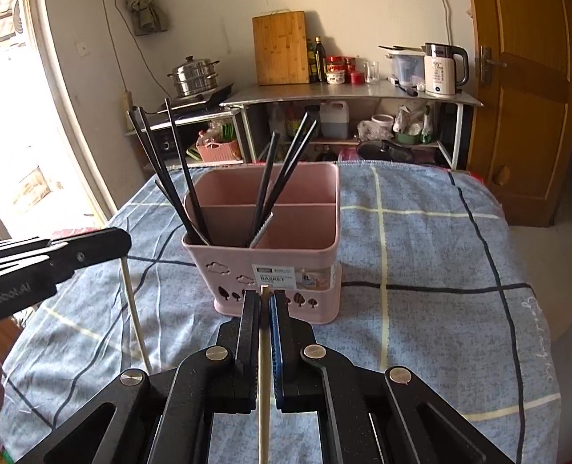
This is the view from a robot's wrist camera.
> Can you tell how far the blue checked cloth at (419,243) is from the camera, in cm?
35.1 cm
> Please report the distance between the lens and the pink utensil basket at (263,270). Report lengths in cm.
24.8 cm
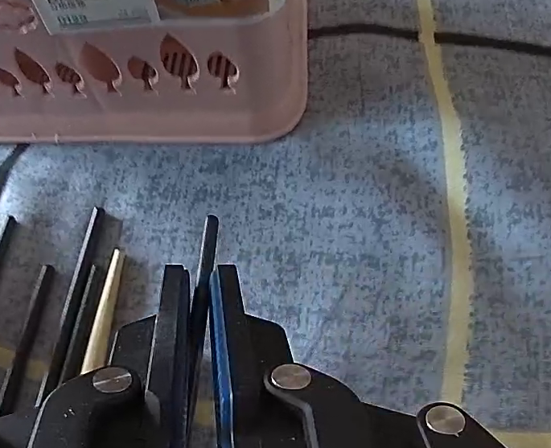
> Can you tell how far the point at (169,324) is from the camera, in cm?
9.7 cm
> Please report the distance between the lens and the point at (457,414). Report lengths in cm.
7.6 cm
